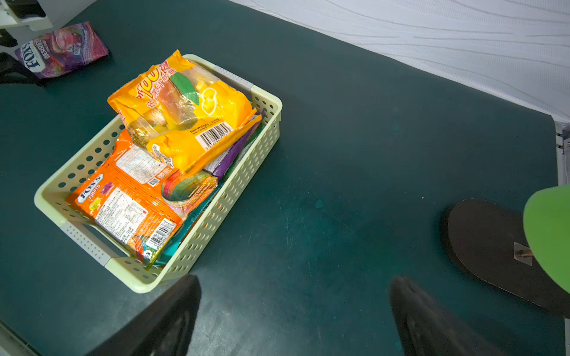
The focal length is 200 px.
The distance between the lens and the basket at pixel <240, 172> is 29.8 cm.
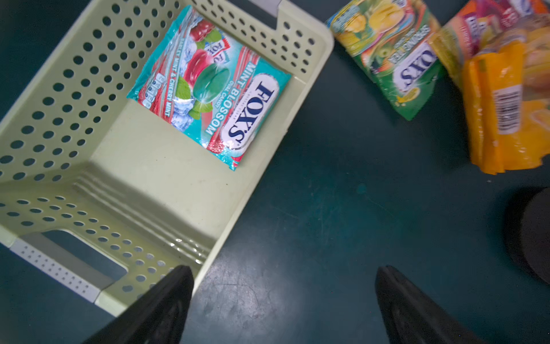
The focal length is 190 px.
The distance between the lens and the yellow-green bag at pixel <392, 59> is 25.6 cm.
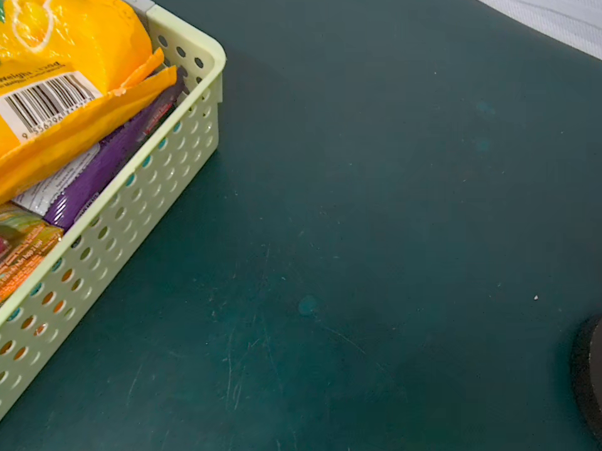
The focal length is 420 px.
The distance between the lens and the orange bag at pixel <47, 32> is 22.8 cm.
